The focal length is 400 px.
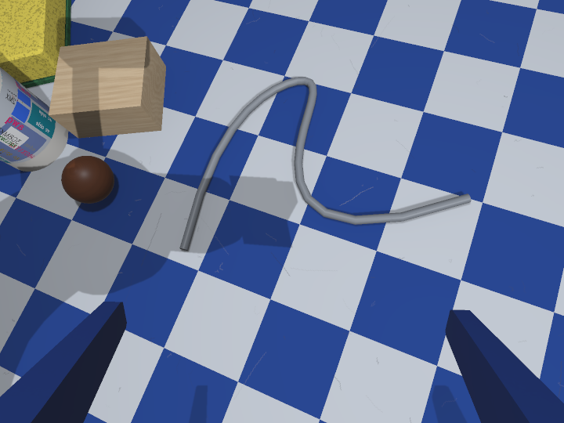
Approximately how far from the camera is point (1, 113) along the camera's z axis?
0.817ft

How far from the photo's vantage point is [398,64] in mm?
288

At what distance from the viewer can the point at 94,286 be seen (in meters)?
0.268

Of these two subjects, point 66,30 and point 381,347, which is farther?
point 66,30

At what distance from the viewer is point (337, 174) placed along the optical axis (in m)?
0.269

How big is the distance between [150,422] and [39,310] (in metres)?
0.106

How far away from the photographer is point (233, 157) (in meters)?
0.283

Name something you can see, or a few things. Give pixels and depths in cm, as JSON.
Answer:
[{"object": "ball", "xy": [88, 179], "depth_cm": 26.0}, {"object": "block", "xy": [109, 88], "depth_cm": 27.4}, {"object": "sponge", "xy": [33, 38], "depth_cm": 29.7}]

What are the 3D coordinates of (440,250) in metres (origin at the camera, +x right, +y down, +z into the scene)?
(0.096, 0.024, 0.245)

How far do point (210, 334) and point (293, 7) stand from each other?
251mm

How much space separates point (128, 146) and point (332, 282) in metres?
0.178

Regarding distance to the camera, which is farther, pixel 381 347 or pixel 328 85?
pixel 328 85

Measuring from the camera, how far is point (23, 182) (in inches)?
11.81

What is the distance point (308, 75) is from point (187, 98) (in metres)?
0.092

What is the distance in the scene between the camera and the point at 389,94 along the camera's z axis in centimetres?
28.1

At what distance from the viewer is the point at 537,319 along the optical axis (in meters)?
0.227

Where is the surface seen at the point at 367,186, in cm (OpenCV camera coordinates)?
(5.6, -1.6, 26.3)

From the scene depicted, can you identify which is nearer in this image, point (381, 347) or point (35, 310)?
point (381, 347)
